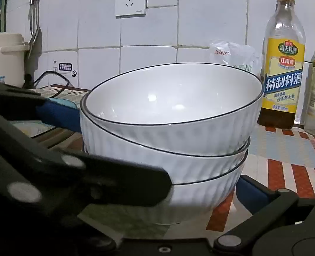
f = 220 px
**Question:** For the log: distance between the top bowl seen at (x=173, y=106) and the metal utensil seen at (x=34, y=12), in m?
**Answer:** Approximately 0.732m

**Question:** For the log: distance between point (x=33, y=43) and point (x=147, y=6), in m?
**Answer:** Approximately 0.424m

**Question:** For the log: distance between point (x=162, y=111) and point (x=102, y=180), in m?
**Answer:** Approximately 0.112m

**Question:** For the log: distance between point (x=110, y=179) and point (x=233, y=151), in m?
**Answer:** Approximately 0.060m

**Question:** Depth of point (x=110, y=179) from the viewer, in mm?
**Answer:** Approximately 76mm

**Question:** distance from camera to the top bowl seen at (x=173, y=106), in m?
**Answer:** Approximately 0.180m

